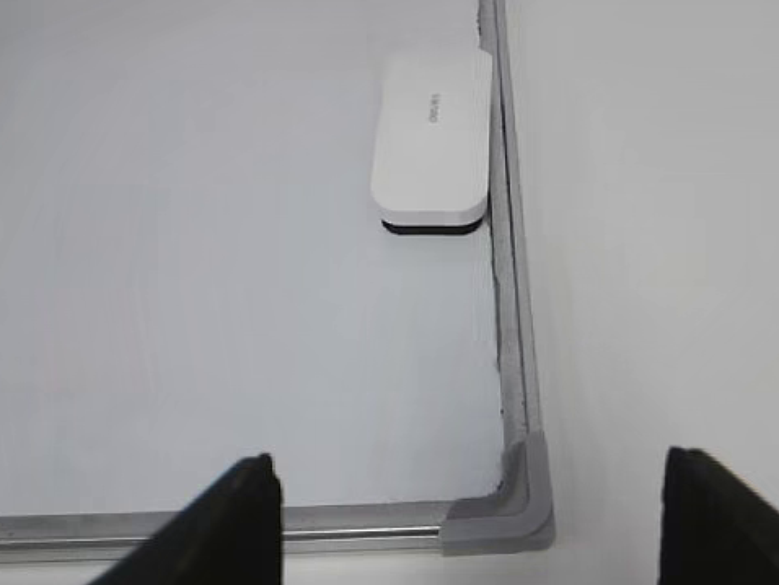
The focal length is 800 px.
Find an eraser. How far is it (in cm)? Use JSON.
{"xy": [432, 140], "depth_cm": 42.6}
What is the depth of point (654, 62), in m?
0.51
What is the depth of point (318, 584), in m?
0.32
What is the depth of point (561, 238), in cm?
42.6
